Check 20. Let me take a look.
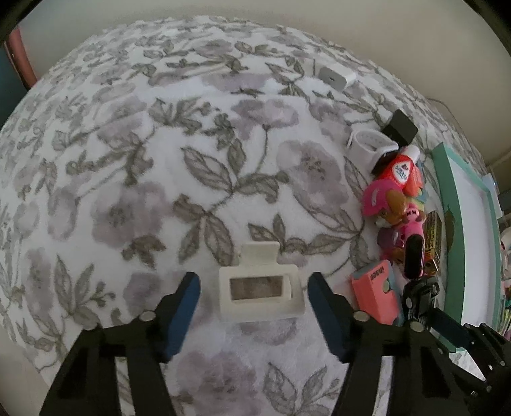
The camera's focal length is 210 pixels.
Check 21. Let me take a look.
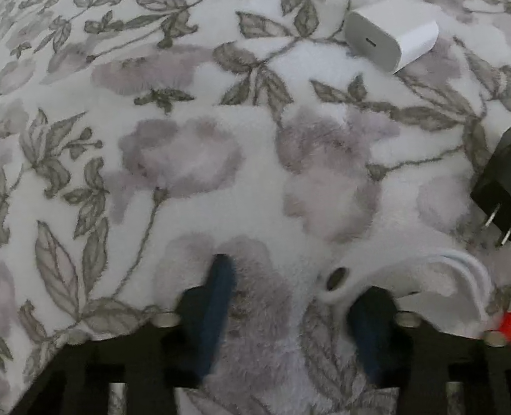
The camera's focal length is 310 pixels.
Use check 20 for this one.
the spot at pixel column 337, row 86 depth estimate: 22.8 cm
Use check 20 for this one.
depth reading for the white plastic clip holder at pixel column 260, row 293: 13.6 cm
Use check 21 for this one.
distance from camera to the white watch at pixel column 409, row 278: 11.9 cm
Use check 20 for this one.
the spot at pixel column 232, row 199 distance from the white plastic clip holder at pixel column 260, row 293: 7.3 cm
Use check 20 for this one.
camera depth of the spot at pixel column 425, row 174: 20.9 cm
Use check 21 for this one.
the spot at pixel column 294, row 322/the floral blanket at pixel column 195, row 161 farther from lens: The floral blanket at pixel column 195, row 161
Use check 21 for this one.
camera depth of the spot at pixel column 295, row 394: 11.0 cm
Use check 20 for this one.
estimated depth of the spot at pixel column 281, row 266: 12.5 cm
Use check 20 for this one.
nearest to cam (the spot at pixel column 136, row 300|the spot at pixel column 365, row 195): The spot at pixel column 136, row 300
